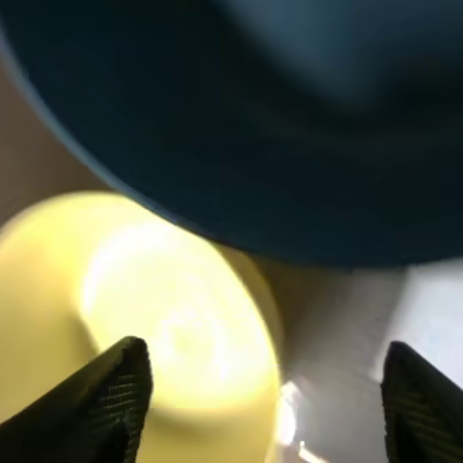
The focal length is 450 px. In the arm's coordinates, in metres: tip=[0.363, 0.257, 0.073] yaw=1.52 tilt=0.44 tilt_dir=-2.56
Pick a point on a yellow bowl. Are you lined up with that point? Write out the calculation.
Yellow bowl: pixel (101, 313)
Spot straight below the gripper: (317, 287)
Gap right in the image ≈ -0.093 m
Gap up in the image ≈ -0.018 m
Image right, in the arm's axes = (cos(yaw), sin(yaw)) = (cos(1.52), sin(1.52)) = (0.051, 0.999)
Image up, in the arm's axes = (-sin(yaw), cos(yaw)) = (-0.999, 0.051)
Move = gap right × image right + gap up × image up = -0.093 × (0.051, 0.999) + (-0.018) × (-0.999, 0.051) = (0.013, -0.094) m
Goal = tip + move = (0.363, 0.257) + (0.013, -0.094) = (0.376, 0.163) m
Distance to move = √(0.013² + (-0.094)²) = 0.095 m
Lined up (within 0.02 m)? 0.095 ≥ 0.02, so no
